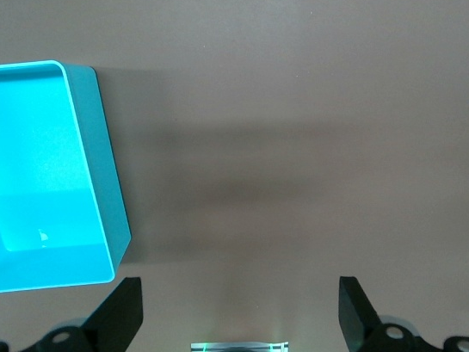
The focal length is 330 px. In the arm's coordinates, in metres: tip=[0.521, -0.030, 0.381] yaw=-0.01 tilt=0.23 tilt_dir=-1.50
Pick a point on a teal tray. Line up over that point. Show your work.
Teal tray: at (106, 169)
Spot straight below the gripper: (250, 118)
Error right in the picture ≈ -0.222 m
Error up in the picture ≈ -0.064 m
Picture right, in the arm's axes = (cos(yaw), sin(yaw)) = (cos(-0.01), sin(-0.01)) = (1.000, -0.010)
Picture up, in the arm's axes = (-sin(yaw), cos(yaw)) = (0.010, 1.000)
Move = error right × picture right + error up × picture up = -0.222 × (1.000, -0.010) + (-0.064) × (0.010, 1.000) = (-0.223, -0.062) m
Goal = tip + move = (0.521, -0.030) + (-0.223, -0.062) = (0.298, -0.092) m
Length of the move = √((-0.223)² + (-0.062)²) = 0.231 m
Already lined up (within 0.02 m)? 0.231 ≥ 0.02, so no
